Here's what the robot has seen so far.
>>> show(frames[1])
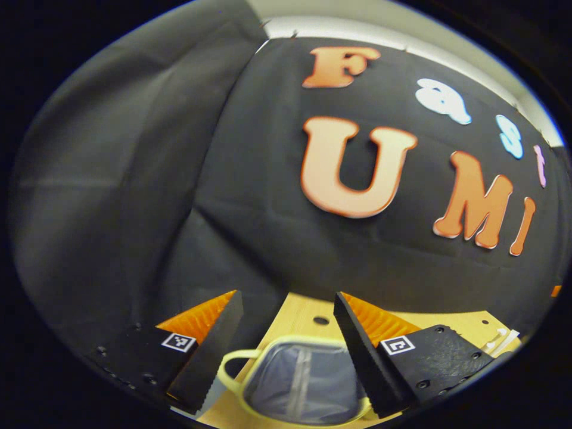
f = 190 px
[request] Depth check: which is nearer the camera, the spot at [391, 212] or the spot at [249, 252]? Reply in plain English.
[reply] The spot at [391, 212], I think.
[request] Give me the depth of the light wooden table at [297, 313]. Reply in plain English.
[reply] Its depth is about 57.6cm.
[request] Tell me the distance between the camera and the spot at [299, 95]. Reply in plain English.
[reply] Roughly 55.0cm from the viewpoint.
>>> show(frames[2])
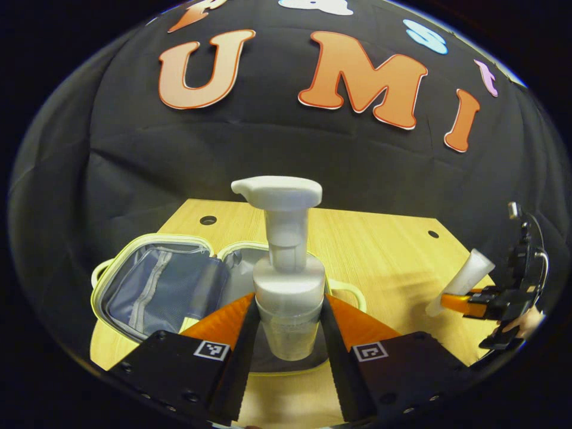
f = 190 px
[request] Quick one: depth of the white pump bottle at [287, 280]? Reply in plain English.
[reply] The depth is 10.0cm.
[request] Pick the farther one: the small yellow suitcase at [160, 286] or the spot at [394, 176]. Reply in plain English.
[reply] The spot at [394, 176] is farther.
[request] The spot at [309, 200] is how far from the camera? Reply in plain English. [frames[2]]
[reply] Roughly 8.3cm from the viewpoint.
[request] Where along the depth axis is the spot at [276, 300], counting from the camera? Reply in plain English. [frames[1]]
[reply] Estimated at 68.1cm.
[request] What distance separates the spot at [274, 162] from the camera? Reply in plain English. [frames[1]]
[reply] Estimated at 59.4cm.
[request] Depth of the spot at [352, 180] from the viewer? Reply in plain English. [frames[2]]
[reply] Roughly 61.9cm from the viewpoint.
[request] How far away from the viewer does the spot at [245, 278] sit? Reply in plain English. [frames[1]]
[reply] It's about 68.2cm away.
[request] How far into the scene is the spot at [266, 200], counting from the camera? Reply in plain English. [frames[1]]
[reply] The depth is 61.7cm.
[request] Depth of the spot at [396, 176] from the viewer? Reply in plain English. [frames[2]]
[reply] It's about 59.7cm away.
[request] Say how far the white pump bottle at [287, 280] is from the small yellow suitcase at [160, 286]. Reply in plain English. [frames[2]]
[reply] 35.8cm or so.
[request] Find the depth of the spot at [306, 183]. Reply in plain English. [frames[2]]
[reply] About 8.8cm.
